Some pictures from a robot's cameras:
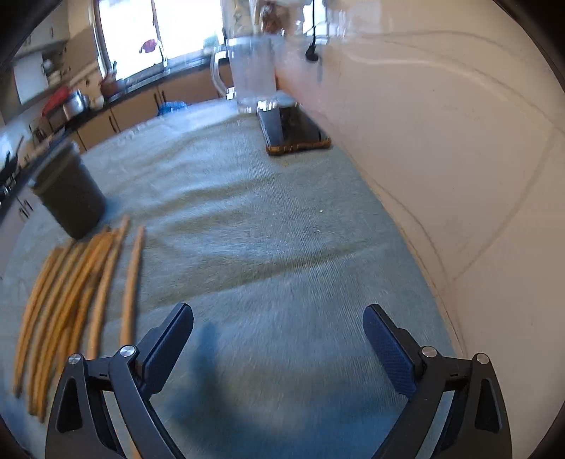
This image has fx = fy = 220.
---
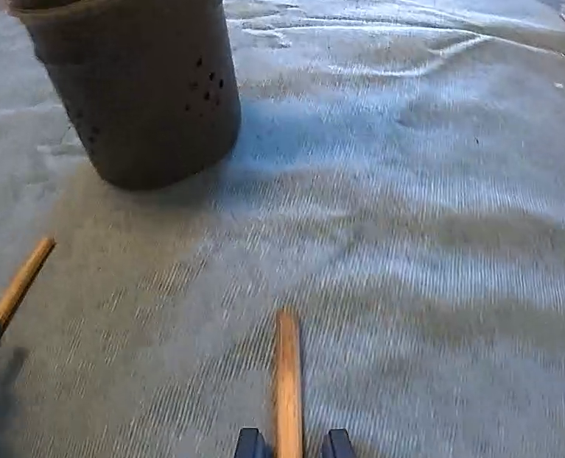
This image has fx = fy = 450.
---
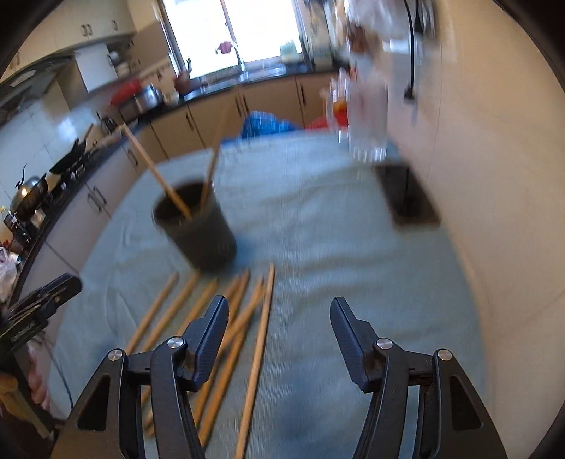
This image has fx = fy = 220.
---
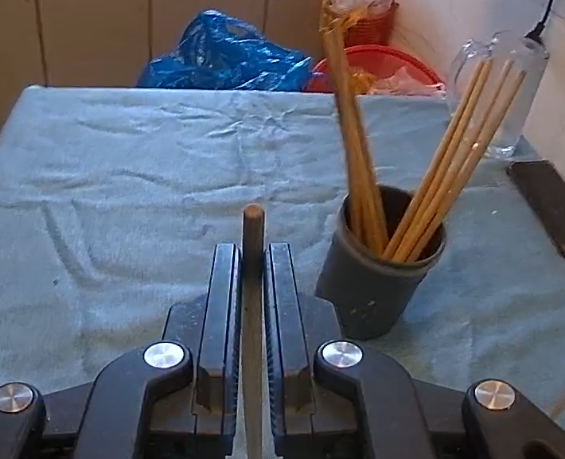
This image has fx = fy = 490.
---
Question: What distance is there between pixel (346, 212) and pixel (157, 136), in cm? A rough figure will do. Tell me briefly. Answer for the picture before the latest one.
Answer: Around 164 cm.

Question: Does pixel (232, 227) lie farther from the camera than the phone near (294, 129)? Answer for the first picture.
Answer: nope

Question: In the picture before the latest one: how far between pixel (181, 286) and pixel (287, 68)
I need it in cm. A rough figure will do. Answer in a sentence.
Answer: I get 157 cm.

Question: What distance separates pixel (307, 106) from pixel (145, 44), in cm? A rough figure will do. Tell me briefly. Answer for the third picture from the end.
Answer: Roughly 9 cm in a straight line.

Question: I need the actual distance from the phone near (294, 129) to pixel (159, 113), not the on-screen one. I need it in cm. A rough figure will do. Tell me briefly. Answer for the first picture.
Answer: Straight line: 81 cm.

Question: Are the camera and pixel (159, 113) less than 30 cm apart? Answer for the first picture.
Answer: nope

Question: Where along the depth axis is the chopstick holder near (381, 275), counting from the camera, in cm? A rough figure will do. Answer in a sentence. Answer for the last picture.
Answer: I'd estimate 33 cm.

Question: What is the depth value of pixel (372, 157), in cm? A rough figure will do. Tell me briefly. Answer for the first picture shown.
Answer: Roughly 38 cm.

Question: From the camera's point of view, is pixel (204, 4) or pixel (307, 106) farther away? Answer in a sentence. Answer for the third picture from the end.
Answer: Pixel (307, 106) is more distant.

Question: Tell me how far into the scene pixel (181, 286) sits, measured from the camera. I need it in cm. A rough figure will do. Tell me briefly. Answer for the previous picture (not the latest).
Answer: 27 cm or so.

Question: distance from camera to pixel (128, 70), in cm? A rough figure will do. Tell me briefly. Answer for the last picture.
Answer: Roughly 148 cm from the viewpoint.

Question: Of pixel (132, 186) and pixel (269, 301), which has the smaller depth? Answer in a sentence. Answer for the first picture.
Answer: It's pixel (269, 301).

